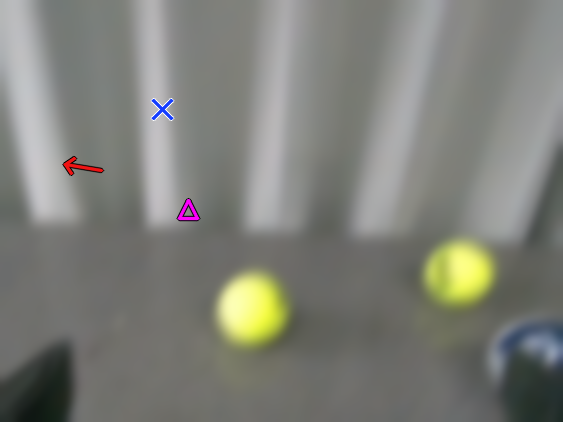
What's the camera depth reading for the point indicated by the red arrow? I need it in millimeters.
645mm
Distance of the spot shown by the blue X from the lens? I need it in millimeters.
618mm
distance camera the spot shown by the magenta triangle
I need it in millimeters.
695mm
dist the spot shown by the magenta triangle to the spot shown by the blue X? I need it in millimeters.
141mm
